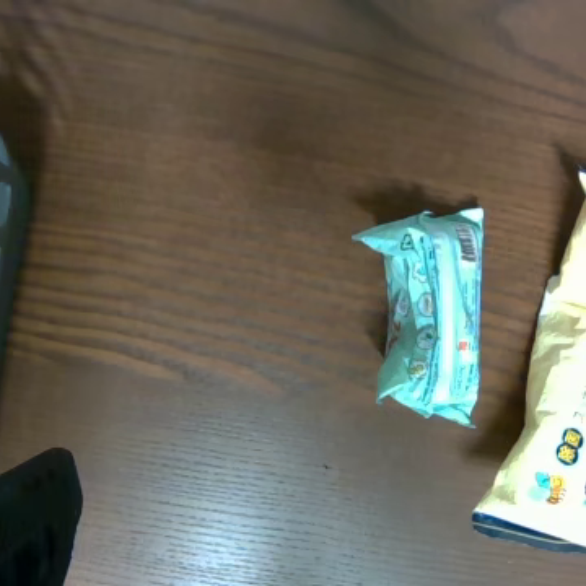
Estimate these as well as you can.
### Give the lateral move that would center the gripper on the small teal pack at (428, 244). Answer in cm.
5.3 cm right.

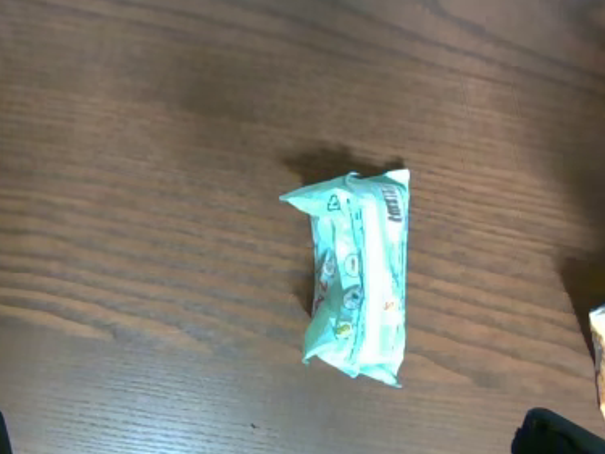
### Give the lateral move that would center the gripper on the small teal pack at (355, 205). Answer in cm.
5.3 cm right.

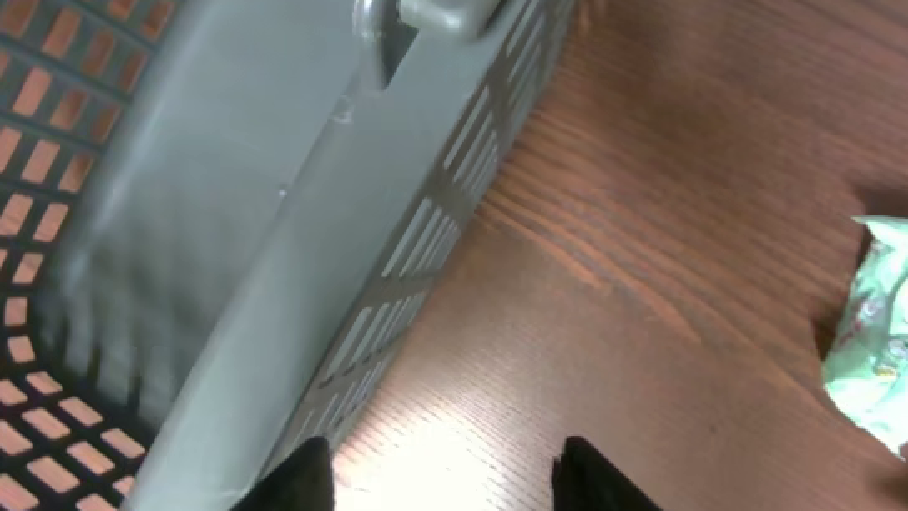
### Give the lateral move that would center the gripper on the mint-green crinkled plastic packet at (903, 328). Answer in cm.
23.2 cm right.

